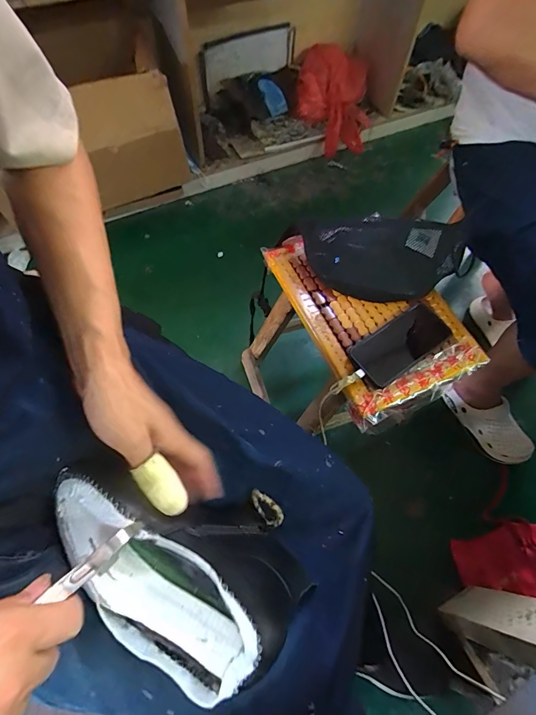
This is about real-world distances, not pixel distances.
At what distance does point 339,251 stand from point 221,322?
0.66 m

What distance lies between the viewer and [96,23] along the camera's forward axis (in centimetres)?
104.9

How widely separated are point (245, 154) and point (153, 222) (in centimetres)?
43.7

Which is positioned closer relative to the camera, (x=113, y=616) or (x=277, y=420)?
(x=113, y=616)

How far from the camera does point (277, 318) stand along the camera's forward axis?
846 mm

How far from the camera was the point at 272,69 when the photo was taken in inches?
54.62

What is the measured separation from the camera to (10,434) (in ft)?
0.98

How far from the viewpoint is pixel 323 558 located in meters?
0.43

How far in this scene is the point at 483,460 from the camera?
97.0cm

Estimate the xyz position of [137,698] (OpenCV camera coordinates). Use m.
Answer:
(-0.106, 0.276, 0.298)

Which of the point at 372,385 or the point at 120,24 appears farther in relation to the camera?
the point at 120,24

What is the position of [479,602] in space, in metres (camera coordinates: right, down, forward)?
(0.401, 0.466, 0.699)

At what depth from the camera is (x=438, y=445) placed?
0.98 meters

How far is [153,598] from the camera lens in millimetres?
298

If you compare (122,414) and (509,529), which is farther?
(509,529)

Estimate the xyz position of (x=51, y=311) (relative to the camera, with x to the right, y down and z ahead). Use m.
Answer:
(-0.194, -0.041, 0.329)

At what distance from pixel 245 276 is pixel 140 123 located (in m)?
0.50

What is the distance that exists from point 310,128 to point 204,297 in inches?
29.81

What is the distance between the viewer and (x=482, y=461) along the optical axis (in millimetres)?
970

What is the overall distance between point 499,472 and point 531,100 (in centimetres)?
83.1

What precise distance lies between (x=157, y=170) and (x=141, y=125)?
0.11 meters

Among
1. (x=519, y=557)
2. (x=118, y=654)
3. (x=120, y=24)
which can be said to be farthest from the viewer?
(x=120, y=24)

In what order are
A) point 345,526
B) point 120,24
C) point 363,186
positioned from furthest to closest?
1. point 363,186
2. point 120,24
3. point 345,526
